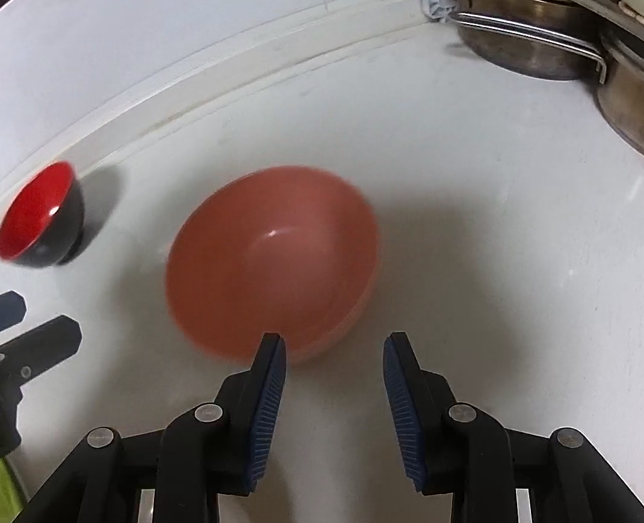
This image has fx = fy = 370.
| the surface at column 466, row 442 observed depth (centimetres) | 6.7 |
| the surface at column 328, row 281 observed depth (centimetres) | 23.2 |
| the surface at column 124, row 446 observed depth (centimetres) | 7.0 |
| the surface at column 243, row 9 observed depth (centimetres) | 34.4 |
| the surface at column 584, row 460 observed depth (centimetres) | 5.5 |
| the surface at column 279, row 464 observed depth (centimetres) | 19.1 |
